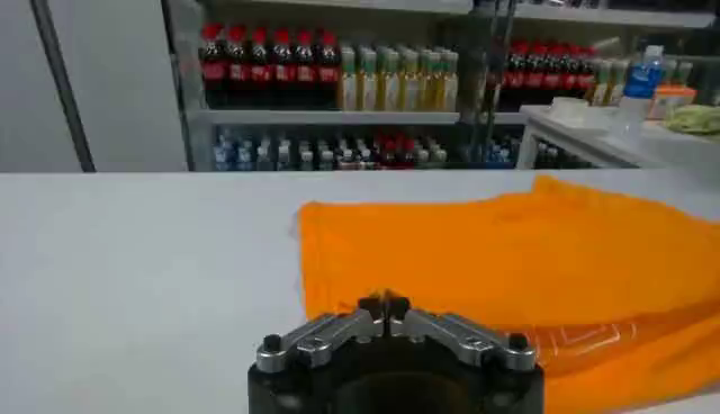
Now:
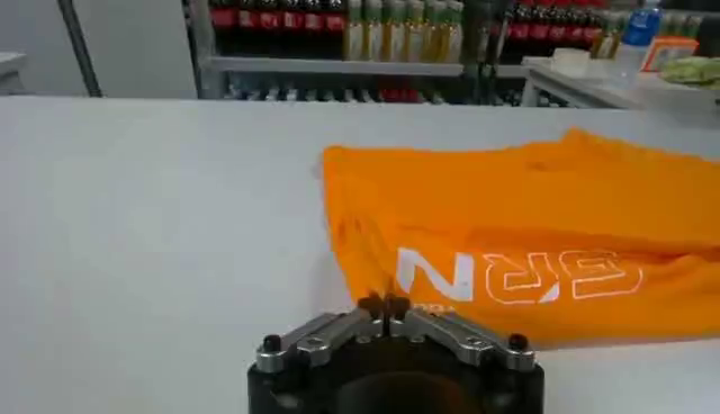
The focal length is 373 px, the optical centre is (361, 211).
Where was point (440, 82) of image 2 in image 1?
[437, 129]
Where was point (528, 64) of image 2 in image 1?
[526, 113]
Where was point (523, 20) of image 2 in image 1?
[518, 69]
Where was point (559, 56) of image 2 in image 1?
[558, 106]
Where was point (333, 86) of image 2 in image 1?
[328, 135]
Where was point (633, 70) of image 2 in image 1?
[637, 122]
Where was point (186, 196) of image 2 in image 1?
[149, 321]
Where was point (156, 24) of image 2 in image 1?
[147, 75]
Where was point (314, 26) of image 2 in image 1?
[307, 78]
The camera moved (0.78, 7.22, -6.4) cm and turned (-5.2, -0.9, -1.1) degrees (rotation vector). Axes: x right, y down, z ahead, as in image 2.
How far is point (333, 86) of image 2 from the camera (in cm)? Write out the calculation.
Same point in image 1: (328, 135)
Lens distortion: small
Without the rotation = (328, 135) rotated by (5.2, 0.9, 1.1) degrees = (335, 99)
Disparity in y = 99 - 86 = 13 px
Pixels from centre = 99 - 211 = -112 px
Depth = (focal length · move down - pixels from centre · move ahead) / disparity = (373 · 7.22 - (-112) · (-6.4)) / 13 = (2693.06 - 716.8) / 13 = 1976.26 / 13 = 152.0 cm
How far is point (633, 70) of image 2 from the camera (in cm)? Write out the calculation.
Same point in image 1: (637, 122)
Lens distortion: small
Without the rotation = (637, 122) rotated by (5.2, 0.9, 1.1) degrees = (656, 90)
Disparity in x = 656 - 633 = 23 px
Pixels from centre = 656 - 361 = 295 px
Depth = (focal length · move right - pixels from centre · move ahead) / disparity = (373 · 0.78 - 295 · (-6.4)) / 23 = (290.94 - (-1888)) / 23 = 2178.94 / 23 = 94.7 cm
